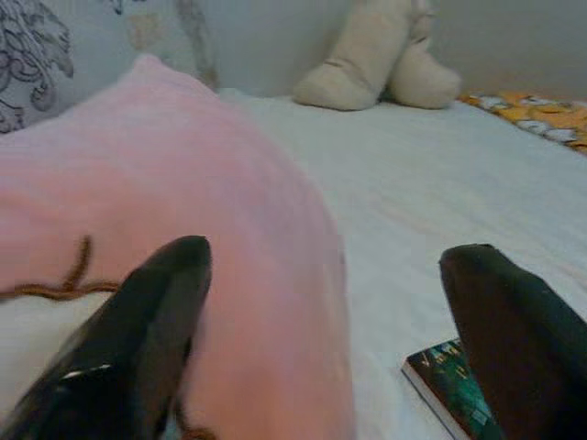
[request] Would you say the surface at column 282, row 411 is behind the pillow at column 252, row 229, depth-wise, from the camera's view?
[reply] No
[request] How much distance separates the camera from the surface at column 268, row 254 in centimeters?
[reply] The camera is 17 centimeters from the surface at column 268, row 254.
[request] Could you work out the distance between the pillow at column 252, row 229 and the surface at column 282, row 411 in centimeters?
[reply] Around 8 centimeters, point to point.
